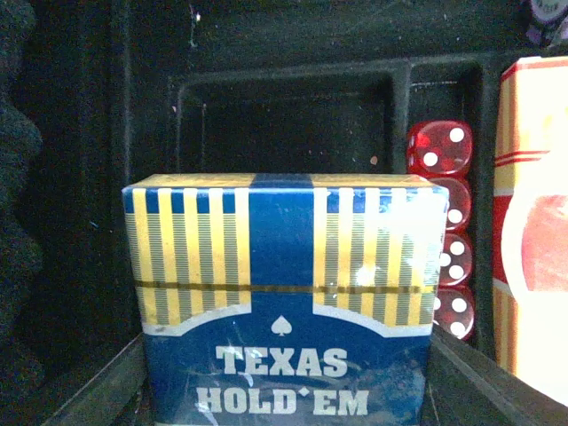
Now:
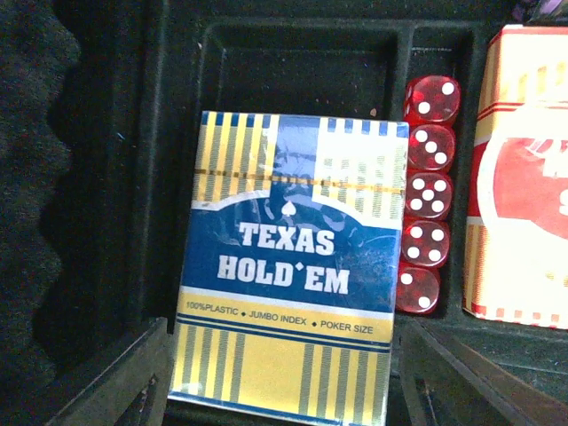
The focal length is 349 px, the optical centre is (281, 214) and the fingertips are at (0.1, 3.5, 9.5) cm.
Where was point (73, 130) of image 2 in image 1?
[43, 223]
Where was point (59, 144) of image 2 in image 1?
[31, 240]
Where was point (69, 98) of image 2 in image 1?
[37, 189]
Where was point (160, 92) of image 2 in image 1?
[130, 172]
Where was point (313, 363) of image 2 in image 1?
out of view
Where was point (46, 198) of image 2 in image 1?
[20, 304]
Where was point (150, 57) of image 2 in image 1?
[116, 137]
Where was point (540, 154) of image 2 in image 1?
out of view
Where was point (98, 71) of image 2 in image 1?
[64, 156]
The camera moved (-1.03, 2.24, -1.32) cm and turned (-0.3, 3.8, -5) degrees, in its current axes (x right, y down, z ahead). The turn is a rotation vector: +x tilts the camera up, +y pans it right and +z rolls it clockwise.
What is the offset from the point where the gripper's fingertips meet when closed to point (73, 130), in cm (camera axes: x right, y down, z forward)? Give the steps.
Same point in image 1: (43, 223)
Lens distortion: small
With the camera's turn undone = (43, 223) rotated by (0.3, -3.8, 5) degrees = (8, 199)
Shift in y = 199 - 130 = 69 px
Pixels from centre = 199 - 214 = -15 px
Depth = (focal length * move down - pixels from centre * move ahead) / shift = (349 * 2.24 - (-15) * (-1.32)) / 69 = (781.76 - 19.8) / 69 = 761.96 / 69 = 11.0 cm
Right of the camera = (x - centre x) * depth / focal length = (73 - 281) * 11.0 / 349 = -6.6 cm
Down from the camera = (y - centre y) * depth / focal length = (130 - 214) * 11.0 / 349 = -2.6 cm
From the fingertips = (right, down, depth) - fingertips = (-6.6, -2.6, 11.0) - (0.1, 3.5, 9.5) = (-6.7, -6.1, 1.5) cm
If I closed now, would that point be between the fingertips? no
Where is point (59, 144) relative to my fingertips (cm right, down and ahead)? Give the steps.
Same point in image 1: (31, 240)
Lens distortion: small
With the camera's turn undone = (31, 240) rotated by (0.3, -3.8, 5) degrees = (-7, 215)
Shift in y = 215 - 144 = 71 px
Pixels from centre = 215 - 214 = 1 px
Depth = (focal length * move down - pixels from centre * move ahead) / shift = (349 * 2.24 - 1 * (-1.32)) / 71 = (781.76 - (-1.32)) / 71 = 783.08 / 71 = 11.0 cm
Right of the camera = (x - centre x) * depth / focal length = (59 - 281) * 11.0 / 349 = -7.0 cm
Down from the camera = (y - centre y) * depth / focal length = (144 - 214) * 11.0 / 349 = -2.2 cm
From the fingertips = (right, down, depth) - fingertips = (-7.0, -2.2, 11.0) - (0.1, 3.5, 9.5) = (-7.1, -5.7, 1.5) cm
If I closed now, would that point be between the fingertips? no
